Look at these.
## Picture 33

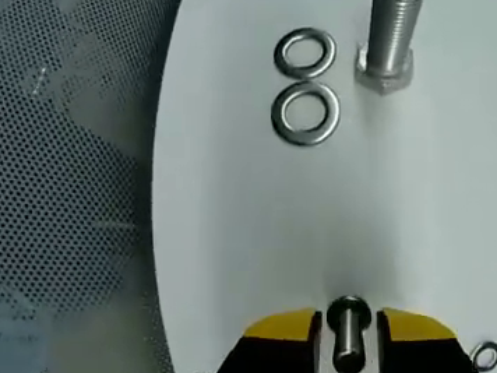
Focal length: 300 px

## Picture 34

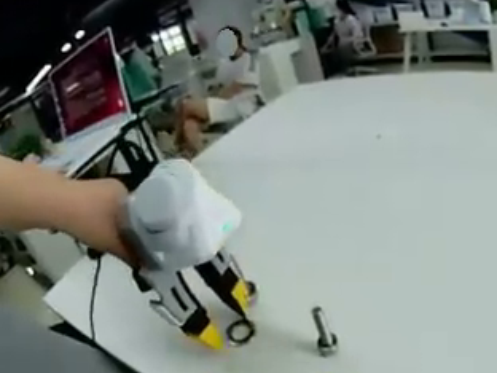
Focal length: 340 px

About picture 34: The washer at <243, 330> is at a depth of 13.6 inches.
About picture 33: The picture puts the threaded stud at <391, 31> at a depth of 3.9 inches.
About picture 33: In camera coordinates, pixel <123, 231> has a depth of 7.5 inches.
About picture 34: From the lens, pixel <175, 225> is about 8.4 inches away.
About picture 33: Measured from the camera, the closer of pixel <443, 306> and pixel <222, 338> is pixel <443, 306>.
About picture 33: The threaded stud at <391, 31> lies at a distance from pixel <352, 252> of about 4.0 inches.
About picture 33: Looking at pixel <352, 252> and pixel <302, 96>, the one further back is pixel <302, 96>.
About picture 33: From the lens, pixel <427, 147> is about 5.1 inches away.
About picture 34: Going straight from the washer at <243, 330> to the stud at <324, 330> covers 4.3 inches.
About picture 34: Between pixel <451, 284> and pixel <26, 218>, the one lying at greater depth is pixel <451, 284>.
